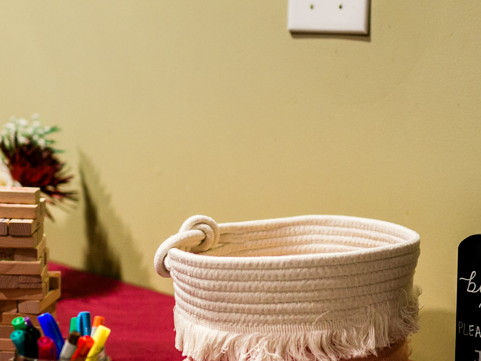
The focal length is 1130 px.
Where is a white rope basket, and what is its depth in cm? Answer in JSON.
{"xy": [290, 288], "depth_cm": 94.0}
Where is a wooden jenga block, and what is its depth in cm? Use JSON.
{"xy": [5, 241], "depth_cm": 111.9}
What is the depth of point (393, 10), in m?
1.144
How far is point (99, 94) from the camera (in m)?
1.467
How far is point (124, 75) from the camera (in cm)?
142.9
